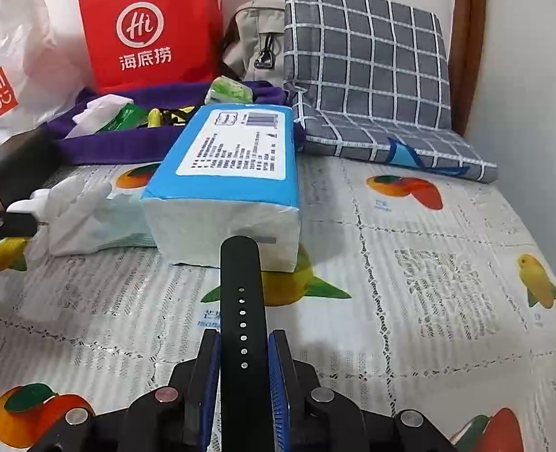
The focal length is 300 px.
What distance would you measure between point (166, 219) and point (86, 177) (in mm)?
194

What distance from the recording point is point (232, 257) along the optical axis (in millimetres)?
151

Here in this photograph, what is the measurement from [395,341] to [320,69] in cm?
36.0

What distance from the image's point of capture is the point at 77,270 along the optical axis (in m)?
0.177

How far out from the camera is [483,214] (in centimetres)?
26.5

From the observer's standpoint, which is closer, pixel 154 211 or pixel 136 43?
pixel 154 211

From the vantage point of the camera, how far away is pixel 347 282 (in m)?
0.184

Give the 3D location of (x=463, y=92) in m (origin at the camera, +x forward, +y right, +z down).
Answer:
(0.500, 0.408, -0.302)

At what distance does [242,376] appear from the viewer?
0.099m

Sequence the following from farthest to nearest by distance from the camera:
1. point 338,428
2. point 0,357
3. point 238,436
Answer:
1. point 0,357
2. point 238,436
3. point 338,428

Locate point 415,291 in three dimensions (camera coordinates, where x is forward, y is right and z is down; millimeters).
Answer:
(180, 94, 41)

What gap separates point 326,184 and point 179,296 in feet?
0.543

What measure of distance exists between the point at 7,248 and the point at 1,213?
0.105m

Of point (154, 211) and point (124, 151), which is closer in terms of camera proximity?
point (154, 211)

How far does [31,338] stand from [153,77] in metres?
0.452

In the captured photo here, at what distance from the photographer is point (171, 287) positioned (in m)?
0.172

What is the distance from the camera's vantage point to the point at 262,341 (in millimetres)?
111

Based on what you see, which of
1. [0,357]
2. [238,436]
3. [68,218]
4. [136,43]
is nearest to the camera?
[238,436]

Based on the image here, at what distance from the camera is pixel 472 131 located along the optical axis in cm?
52.0

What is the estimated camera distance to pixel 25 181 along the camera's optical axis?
0.780ft

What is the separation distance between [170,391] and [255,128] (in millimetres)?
193

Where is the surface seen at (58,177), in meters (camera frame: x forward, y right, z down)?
(0.282, -0.263, -0.069)

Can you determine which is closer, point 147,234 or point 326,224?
point 147,234
